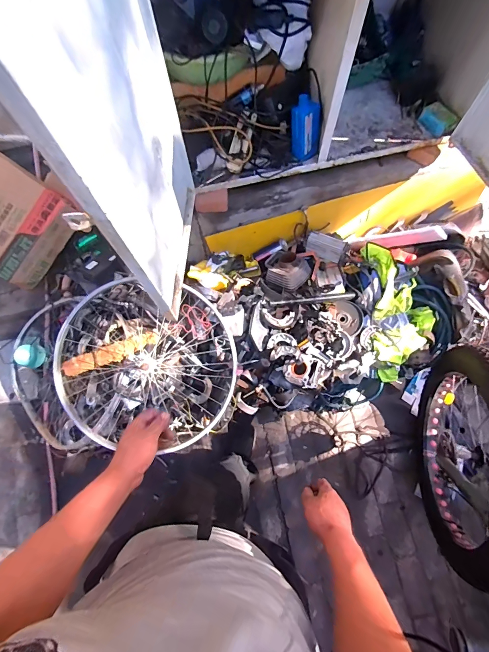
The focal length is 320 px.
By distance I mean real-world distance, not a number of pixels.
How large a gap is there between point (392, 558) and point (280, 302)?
121.2 centimetres

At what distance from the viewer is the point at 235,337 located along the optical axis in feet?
3.676

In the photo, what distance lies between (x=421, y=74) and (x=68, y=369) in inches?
65.54

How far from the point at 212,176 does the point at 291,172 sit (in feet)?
0.902

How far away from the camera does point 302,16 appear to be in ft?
3.020

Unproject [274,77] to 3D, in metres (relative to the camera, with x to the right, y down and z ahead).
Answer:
(0.102, -0.832, 1.073)

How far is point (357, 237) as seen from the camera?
4.805 ft

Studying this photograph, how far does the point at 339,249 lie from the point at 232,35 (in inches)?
29.33

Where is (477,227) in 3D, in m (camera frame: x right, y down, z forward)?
(1.118, -0.475, 1.536)

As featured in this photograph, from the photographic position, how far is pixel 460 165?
3.996 feet

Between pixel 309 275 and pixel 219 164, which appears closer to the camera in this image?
pixel 219 164

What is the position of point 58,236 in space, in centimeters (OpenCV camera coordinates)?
(-77.5, -37.4, 133.3)

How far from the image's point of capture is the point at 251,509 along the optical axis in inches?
55.12

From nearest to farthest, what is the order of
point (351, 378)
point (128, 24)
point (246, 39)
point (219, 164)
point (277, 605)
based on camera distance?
point (277, 605) → point (128, 24) → point (246, 39) → point (219, 164) → point (351, 378)

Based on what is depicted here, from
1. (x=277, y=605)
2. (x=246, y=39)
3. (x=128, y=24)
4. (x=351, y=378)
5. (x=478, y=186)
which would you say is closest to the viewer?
(x=277, y=605)

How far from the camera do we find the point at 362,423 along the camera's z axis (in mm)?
1500

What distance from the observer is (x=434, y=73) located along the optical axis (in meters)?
1.162

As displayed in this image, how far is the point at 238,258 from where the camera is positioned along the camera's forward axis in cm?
134.8

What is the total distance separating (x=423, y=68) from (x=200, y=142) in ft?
2.938

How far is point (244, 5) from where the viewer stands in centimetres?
88.6

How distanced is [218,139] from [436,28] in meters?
0.883

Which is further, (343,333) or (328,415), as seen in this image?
(328,415)

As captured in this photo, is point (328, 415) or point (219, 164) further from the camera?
point (328, 415)
